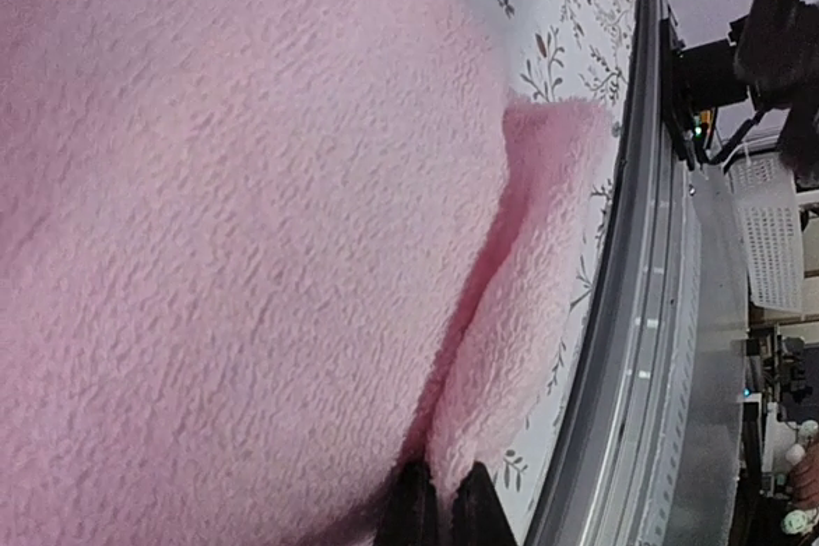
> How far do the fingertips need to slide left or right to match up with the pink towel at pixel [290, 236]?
Close to 0.9 in left.
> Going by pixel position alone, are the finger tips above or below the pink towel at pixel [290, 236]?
In the image, the finger tips are below the pink towel at pixel [290, 236].
